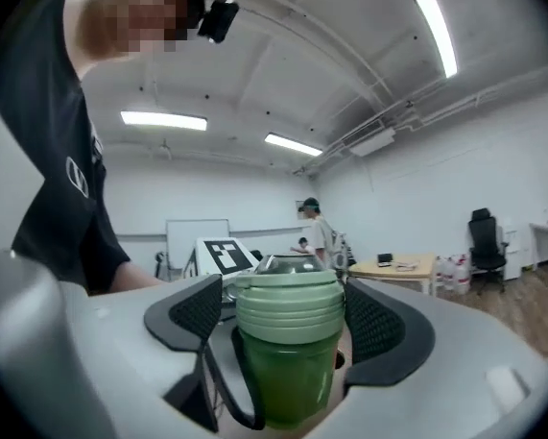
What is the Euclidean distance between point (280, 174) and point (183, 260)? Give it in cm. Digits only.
327.6

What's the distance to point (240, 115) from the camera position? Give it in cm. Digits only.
229.2

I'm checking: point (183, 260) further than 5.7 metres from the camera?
no

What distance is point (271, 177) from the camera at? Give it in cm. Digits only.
392.0

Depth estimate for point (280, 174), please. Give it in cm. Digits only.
408.9

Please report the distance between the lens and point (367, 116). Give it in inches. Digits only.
94.0

